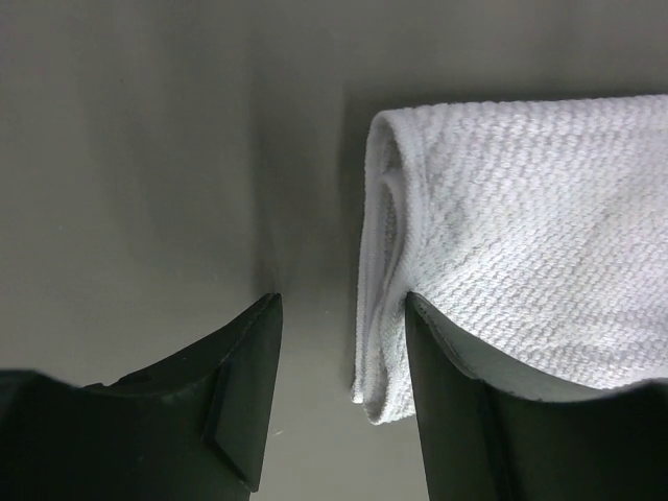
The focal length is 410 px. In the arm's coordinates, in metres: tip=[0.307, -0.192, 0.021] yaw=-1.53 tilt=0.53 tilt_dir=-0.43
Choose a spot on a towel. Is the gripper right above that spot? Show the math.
Towel: at (516, 213)
Spot straight below the gripper: (336, 291)
Offset right in the image ≈ 0.061 m
Offset up in the image ≈ 0.032 m
Image right, in the arm's axes = (cos(yaw), sin(yaw)) = (cos(-1.53), sin(-1.53)) = (0.041, -0.999)
Image up, in the arm's axes = (-sin(yaw), cos(yaw)) = (0.999, 0.041)
Move = offset right × image right + offset up × image up = 0.061 × (0.041, -0.999) + 0.032 × (0.999, 0.041) = (0.034, -0.060) m
Target = tip + move = (0.307, -0.192) + (0.034, -0.060) = (0.341, -0.252) m
Distance to move = √(0.034² + (-0.060)²) = 0.069 m
Lined up (within 0.02 m)? 0.069 ≥ 0.02, so no
